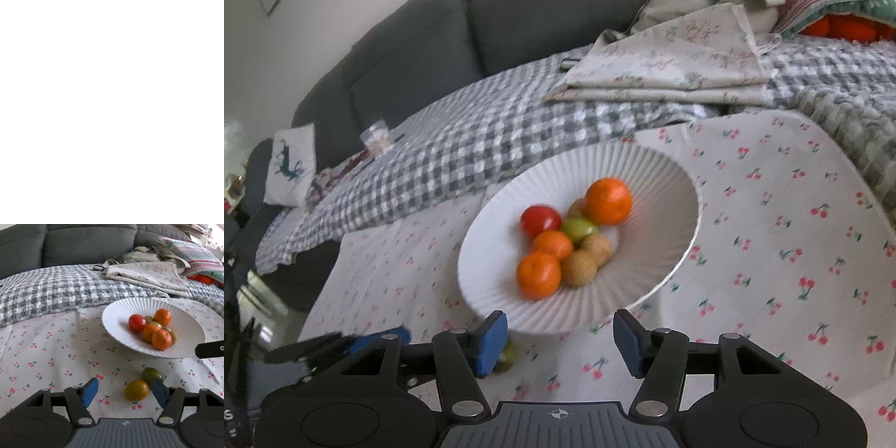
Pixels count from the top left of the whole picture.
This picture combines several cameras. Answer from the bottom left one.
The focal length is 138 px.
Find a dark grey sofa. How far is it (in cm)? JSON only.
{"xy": [72, 243], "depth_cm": 58.4}
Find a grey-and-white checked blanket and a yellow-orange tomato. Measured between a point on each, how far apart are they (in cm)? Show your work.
Grey-and-white checked blanket: pixel (44, 290), depth ≈ 30.9 cm
Yellow-orange tomato: pixel (137, 389), depth ≈ 17.1 cm
Difference in the image plane ≈ 32.2 cm
Depth difference = 30.9 − 17.1 = 13.8 cm
Distance = √(difference in the image plane² + depth difference²) = √(32.2² + 13.8²) = 35.0 cm
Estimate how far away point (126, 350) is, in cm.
24.8
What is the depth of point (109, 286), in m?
0.376
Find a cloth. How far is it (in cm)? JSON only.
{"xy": [34, 353], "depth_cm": 21.9}
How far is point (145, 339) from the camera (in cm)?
25.0
